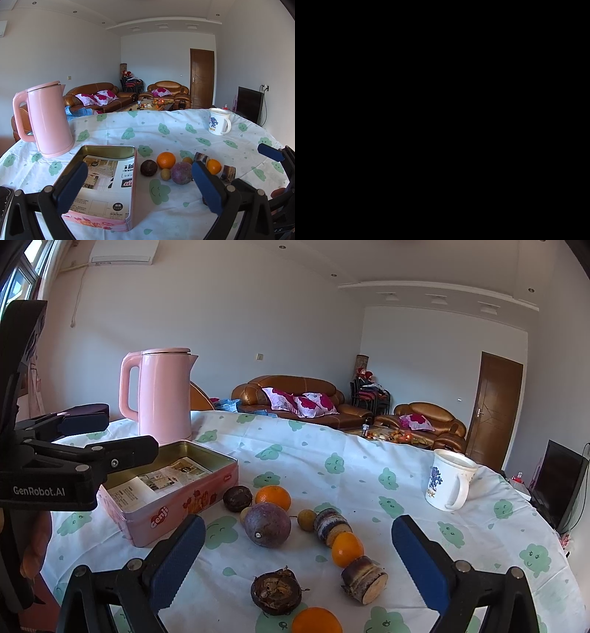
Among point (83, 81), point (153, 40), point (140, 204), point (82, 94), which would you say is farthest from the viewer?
point (153, 40)

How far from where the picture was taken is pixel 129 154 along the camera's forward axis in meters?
0.314

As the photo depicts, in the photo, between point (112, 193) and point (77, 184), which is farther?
point (112, 193)

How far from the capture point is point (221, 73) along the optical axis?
10.511 ft

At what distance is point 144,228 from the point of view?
0.143 meters

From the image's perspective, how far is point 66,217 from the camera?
12.5cm

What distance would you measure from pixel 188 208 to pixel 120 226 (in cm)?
12.5

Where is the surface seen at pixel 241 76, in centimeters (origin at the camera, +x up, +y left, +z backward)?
(93.6, -198.9, -197.2)

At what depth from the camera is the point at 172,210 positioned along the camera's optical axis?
0.177 m

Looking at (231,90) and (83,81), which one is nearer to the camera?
(231,90)

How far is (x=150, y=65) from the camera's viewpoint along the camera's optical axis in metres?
4.220

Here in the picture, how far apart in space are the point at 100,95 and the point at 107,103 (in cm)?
27.0

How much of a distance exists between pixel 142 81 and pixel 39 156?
170.53 inches

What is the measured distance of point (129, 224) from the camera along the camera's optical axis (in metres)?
0.131

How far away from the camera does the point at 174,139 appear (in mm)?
429

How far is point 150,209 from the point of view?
0.182 meters

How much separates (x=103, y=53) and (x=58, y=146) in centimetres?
398.2

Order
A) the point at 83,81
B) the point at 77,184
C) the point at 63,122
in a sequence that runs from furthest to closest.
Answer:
the point at 83,81
the point at 63,122
the point at 77,184

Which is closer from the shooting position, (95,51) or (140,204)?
(140,204)

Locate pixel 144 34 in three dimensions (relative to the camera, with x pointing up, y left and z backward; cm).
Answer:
(319.3, 4.0, -389.7)

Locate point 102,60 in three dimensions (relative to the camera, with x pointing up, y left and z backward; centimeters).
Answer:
(188.8, 136.2, -343.9)

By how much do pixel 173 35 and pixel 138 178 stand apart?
4.737 meters

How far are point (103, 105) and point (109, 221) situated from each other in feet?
8.598
